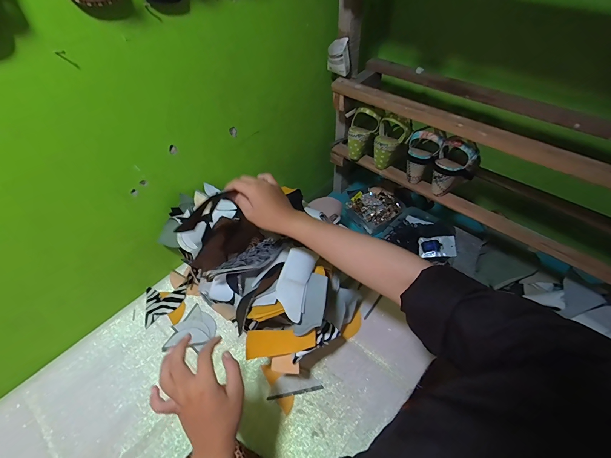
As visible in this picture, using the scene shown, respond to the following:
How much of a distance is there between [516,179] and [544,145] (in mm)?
268

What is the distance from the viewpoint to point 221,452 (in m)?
0.333

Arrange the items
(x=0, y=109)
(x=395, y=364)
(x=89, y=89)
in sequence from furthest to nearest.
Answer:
(x=395, y=364), (x=89, y=89), (x=0, y=109)

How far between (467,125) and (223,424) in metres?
0.660

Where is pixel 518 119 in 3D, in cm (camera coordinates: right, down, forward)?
(50.4, -26.0, 70.1)

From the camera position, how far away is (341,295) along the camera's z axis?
1.995 feet

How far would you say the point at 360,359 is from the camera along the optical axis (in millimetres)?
619

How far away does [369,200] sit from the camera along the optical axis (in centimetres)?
100.1

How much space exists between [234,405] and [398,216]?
776mm

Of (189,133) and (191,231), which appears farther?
(189,133)

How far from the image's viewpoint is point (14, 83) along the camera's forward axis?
387 mm

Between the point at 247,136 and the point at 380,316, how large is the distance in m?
0.546

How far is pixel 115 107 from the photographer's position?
486mm

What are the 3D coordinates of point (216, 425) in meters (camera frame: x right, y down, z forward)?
(-0.102, 0.226, 0.341)

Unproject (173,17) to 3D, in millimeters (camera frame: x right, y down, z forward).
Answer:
(-215, -345, 483)

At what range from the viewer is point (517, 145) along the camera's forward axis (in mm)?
552

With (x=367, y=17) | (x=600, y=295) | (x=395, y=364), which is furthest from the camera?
(x=367, y=17)

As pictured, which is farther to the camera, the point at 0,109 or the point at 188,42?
the point at 188,42

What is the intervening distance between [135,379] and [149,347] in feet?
0.214

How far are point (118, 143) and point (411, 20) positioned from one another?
2.951 ft

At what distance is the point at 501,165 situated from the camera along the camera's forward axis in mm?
749

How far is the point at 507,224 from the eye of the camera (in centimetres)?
66.1

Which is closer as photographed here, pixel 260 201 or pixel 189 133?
pixel 260 201
